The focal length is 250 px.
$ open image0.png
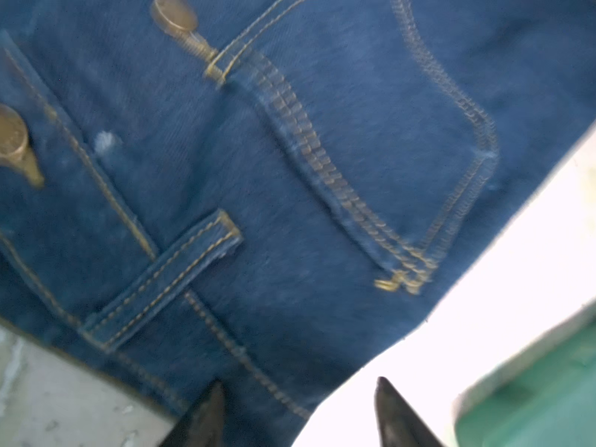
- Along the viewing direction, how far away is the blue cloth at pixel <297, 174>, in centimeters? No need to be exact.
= 12
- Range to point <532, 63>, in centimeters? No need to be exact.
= 16
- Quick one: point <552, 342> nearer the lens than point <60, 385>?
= no
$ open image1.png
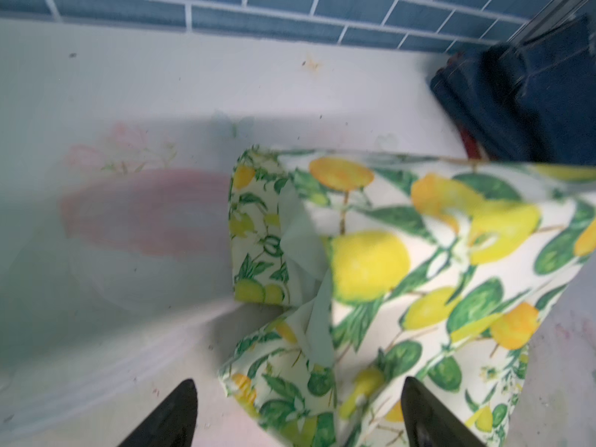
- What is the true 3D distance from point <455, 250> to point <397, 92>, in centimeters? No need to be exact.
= 37
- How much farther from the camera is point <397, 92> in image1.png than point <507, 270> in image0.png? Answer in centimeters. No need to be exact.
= 21
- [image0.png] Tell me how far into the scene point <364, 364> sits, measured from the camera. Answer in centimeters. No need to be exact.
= 12
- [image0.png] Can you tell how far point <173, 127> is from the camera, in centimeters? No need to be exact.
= 11
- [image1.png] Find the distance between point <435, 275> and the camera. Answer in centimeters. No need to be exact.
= 7
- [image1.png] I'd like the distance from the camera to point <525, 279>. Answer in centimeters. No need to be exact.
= 10
